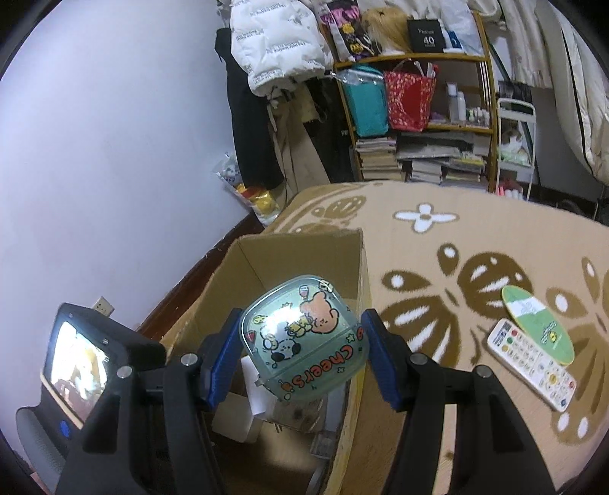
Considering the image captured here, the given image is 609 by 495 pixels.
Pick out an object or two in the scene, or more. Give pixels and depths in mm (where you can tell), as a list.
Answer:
- wall [114,133]
- lit screen [76,362]
- green case [305,339]: 94 mm
- open box [301,244]: 243 mm
- white remote [533,366]
- green oval disc [537,324]

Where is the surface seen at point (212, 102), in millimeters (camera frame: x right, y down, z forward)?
(-468, -766, 959)

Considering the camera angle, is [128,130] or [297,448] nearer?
[297,448]

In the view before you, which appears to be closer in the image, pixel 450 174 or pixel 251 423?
pixel 251 423

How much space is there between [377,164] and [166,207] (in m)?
1.000

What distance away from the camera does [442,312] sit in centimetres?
23.2

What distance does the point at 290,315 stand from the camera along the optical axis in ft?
0.324

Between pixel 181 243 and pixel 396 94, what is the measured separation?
3.795 feet

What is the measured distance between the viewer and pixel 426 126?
77.9cm

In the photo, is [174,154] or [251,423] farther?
[174,154]

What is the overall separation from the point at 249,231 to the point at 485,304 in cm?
126.1

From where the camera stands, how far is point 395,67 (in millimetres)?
661

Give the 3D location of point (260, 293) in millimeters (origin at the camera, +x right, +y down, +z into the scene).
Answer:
(-57, 52, 294)

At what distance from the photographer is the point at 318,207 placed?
0.512m

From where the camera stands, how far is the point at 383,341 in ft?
0.278

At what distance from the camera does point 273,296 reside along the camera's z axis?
106mm

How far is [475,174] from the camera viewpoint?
842 mm

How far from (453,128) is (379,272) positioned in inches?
34.92
